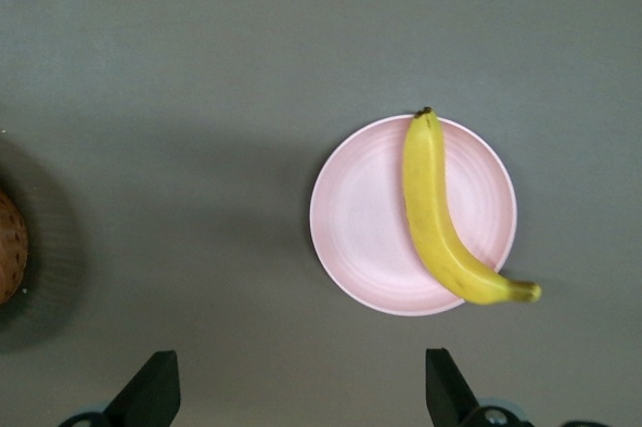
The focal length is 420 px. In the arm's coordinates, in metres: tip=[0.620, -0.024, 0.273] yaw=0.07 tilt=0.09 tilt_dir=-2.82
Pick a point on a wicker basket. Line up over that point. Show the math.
Wicker basket: pixel (3, 229)
Where the gripper would land: (339, 227)
Gap right in the picture: about -0.324 m
Gap up in the picture: about 0.006 m
Picture right, in the arm's axes = (cos(yaw), sin(yaw)) = (cos(0.07), sin(0.07)) = (0.998, 0.070)
Picture up, in the arm's axes = (-sin(yaw), cos(yaw)) = (-0.070, 0.998)
Move = gap right * picture right + gap up * picture up = -0.324 * (0.998, 0.070) + 0.006 * (-0.070, 0.998) = (-0.324, -0.017) m
Goal = tip + move = (0.620, -0.024) + (-0.324, -0.017) = (0.296, -0.041) m
Length of the move = sqrt((-0.324)^2 + (-0.017)^2) = 0.324 m
Lined up to begin with (within 0.02 m)? 0.324 >= 0.02, so no
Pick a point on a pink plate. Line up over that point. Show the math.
Pink plate: pixel (364, 248)
Where the gripper would land: (339, 227)
Gap right in the picture: about 0.024 m
Gap up in the picture: about -0.023 m
Picture right, in the arm's axes = (cos(yaw), sin(yaw)) = (cos(0.07), sin(0.07)) = (0.998, 0.070)
Picture up, in the arm's axes = (-sin(yaw), cos(yaw)) = (-0.070, 0.998)
Move = gap right * picture right + gap up * picture up = 0.024 * (0.998, 0.070) + (-0.023) * (-0.070, 0.998) = (0.026, -0.021) m
Goal = tip + move = (0.620, -0.024) + (0.026, -0.021) = (0.646, -0.045) m
Length of the move = sqrt(0.026^2 + (-0.021)^2) = 0.033 m
Lined up to begin with (within 0.02 m)? 0.033 >= 0.02, so no
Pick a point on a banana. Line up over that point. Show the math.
Banana: pixel (449, 261)
Where the gripper would land: (339, 227)
Gap right in the picture: about 0.101 m
Gap up in the picture: about -0.025 m
Picture right, in the arm's axes = (cos(yaw), sin(yaw)) = (cos(0.07), sin(0.07)) = (0.998, 0.070)
Picture up, in the arm's axes = (-sin(yaw), cos(yaw)) = (-0.070, 0.998)
Move = gap right * picture right + gap up * picture up = 0.101 * (0.998, 0.070) + (-0.025) * (-0.070, 0.998) = (0.103, -0.018) m
Goal = tip + move = (0.620, -0.024) + (0.103, -0.018) = (0.723, -0.042) m
Length of the move = sqrt(0.103^2 + (-0.018)^2) = 0.105 m
Lined up to begin with (within 0.02 m)? 0.105 >= 0.02, so no
